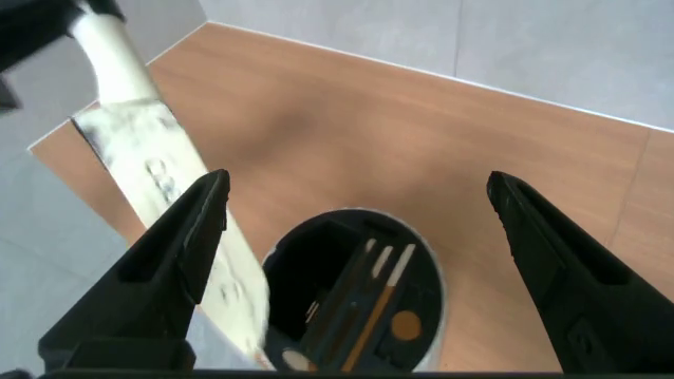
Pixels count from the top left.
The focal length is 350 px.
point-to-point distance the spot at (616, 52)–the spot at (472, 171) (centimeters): 25.1
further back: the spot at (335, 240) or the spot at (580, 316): spot at (335, 240)
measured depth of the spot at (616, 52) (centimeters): 47.8
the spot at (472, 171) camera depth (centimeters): 57.4
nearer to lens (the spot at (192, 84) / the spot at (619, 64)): spot at (619, 64)
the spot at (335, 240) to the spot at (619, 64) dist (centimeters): 49.7
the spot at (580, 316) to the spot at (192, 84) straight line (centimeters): 102.0
